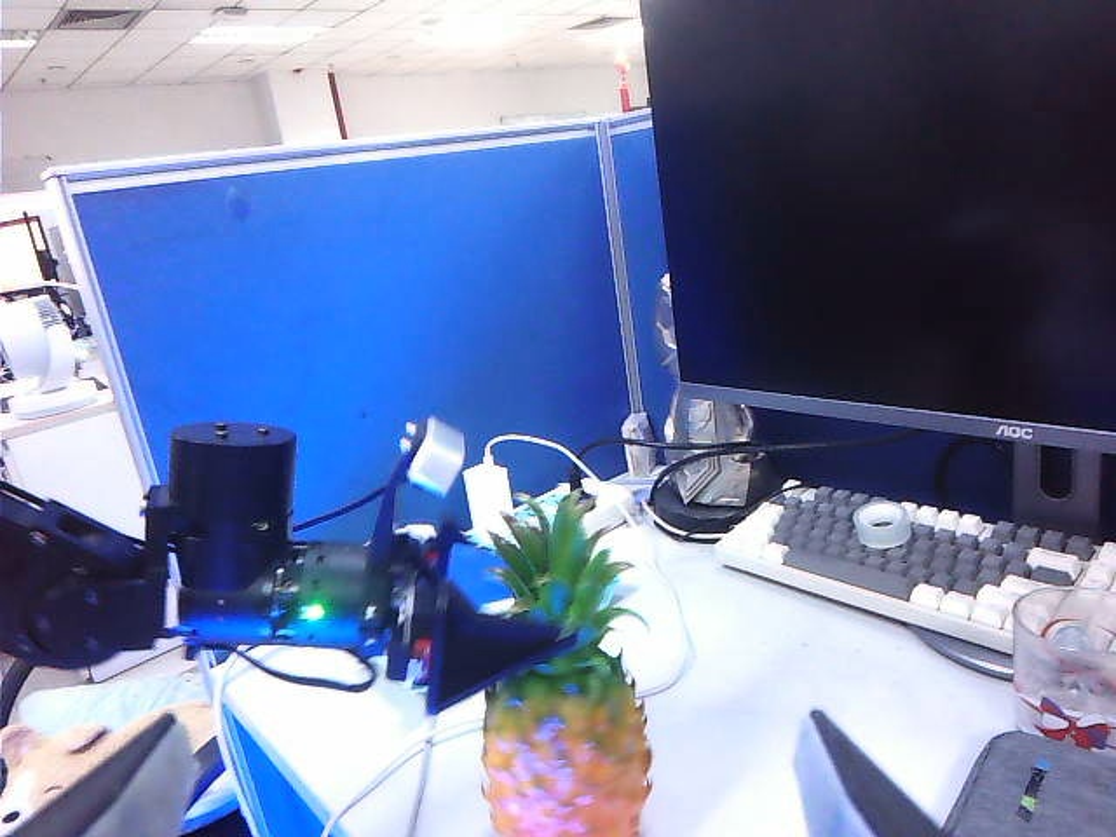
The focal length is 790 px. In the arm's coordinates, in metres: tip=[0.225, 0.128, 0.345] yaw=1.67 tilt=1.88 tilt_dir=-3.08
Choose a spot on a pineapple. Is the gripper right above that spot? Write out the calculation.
Pineapple: at (567, 750)
Going straight down, the gripper lands: below the image
Offset right in the image ≈ -0.024 m
Offset up in the image ≈ 0.307 m
Image right, in the arm's axes = (cos(yaw), sin(yaw)) = (cos(1.67), sin(1.67)) = (-0.099, 0.995)
Image up, in the arm's axes = (-sin(yaw), cos(yaw)) = (-0.995, -0.099)
Move = offset right · image right + offset up · image up = -0.024 · (-0.099, 0.995) + 0.307 · (-0.995, -0.099) = (-0.303, -0.054) m
Target = tip + move = (0.225, 0.128) + (-0.303, -0.054) = (-0.078, 0.074) m
Distance to move = √((-0.303)² + (-0.054)²) = 0.308 m
Lined up (within 0.02 m)? 0.308 ≥ 0.02, so no
